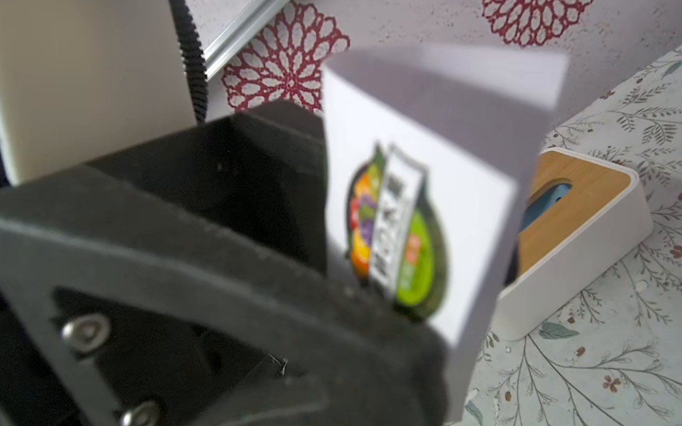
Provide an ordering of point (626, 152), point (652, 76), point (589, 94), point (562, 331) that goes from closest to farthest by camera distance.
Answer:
point (562, 331) → point (626, 152) → point (652, 76) → point (589, 94)

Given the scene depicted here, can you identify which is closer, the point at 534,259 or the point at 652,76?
the point at 534,259

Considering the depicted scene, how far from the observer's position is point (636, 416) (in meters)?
0.253

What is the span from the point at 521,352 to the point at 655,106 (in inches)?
13.28

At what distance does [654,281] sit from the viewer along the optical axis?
1.006ft

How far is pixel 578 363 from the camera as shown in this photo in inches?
11.83

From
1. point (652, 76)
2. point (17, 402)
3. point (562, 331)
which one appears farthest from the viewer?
point (652, 76)

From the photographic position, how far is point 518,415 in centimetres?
30.2

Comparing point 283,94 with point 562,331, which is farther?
point 283,94

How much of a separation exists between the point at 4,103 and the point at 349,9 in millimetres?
528

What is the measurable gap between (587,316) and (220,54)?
53.5 cm

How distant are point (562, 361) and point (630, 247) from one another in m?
0.123

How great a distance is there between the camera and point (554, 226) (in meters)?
0.340

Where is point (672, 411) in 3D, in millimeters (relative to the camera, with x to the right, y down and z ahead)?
(230, 129, 242)

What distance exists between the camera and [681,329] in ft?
0.890

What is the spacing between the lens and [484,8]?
1.748 feet

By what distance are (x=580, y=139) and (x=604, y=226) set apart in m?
0.211

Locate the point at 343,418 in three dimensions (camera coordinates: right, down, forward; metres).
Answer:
(0.000, 0.024, 0.044)

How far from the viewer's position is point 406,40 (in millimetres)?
551

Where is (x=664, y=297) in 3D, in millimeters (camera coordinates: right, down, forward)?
(268, 66, 293)

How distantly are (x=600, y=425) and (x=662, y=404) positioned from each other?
0.042m

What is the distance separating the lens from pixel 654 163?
0.387m

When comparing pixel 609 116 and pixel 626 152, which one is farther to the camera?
pixel 609 116
